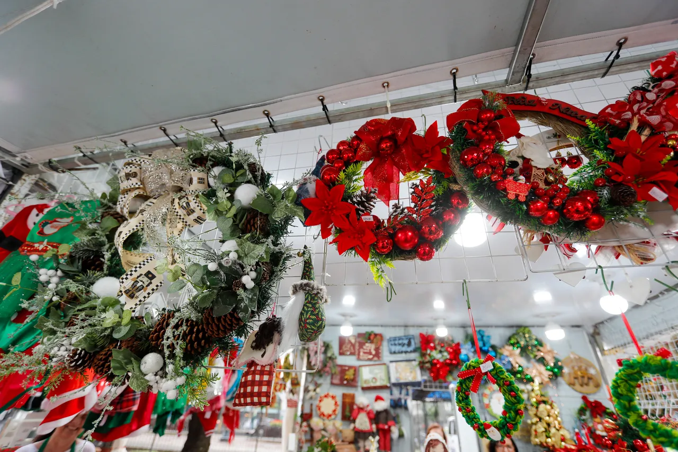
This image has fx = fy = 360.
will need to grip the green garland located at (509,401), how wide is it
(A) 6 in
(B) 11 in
A
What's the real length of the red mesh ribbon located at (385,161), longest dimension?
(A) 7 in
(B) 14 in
A
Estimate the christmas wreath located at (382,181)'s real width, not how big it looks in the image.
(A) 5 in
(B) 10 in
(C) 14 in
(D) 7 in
C
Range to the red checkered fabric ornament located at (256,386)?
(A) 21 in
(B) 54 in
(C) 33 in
C
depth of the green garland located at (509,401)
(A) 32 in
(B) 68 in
A
